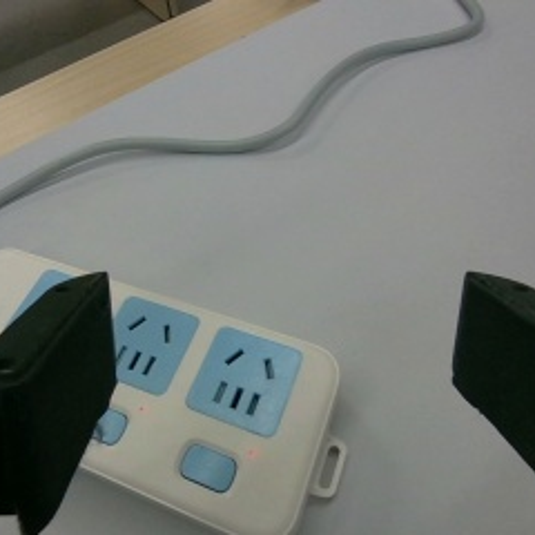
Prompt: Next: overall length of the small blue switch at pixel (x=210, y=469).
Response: 1.7 cm

